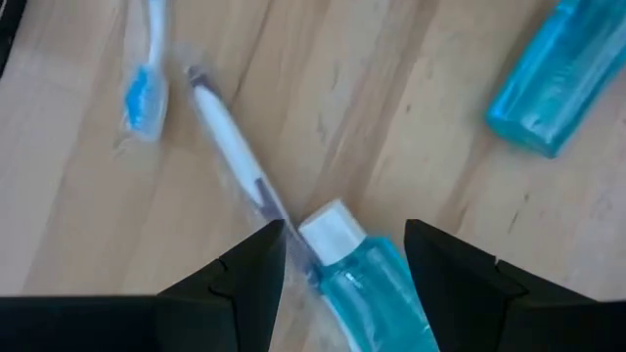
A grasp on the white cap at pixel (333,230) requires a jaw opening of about 2.2 cm.
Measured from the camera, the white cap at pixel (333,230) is 13.3 cm away.
